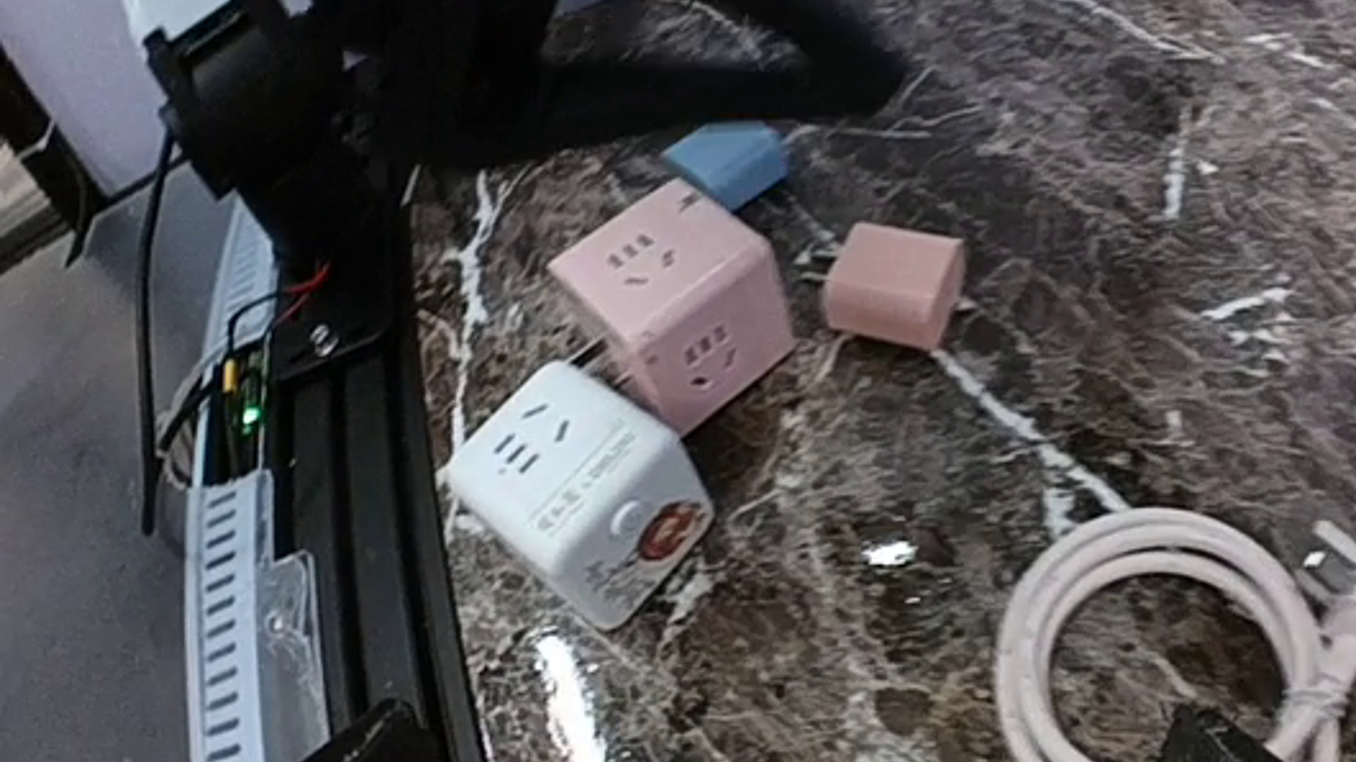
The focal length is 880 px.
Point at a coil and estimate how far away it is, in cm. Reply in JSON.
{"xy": [1167, 665], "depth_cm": 23.4}
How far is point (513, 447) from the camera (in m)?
0.255
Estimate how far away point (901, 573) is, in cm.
27.1
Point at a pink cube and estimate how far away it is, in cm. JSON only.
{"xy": [672, 298], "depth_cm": 28.3}
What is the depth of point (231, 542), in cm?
31.4
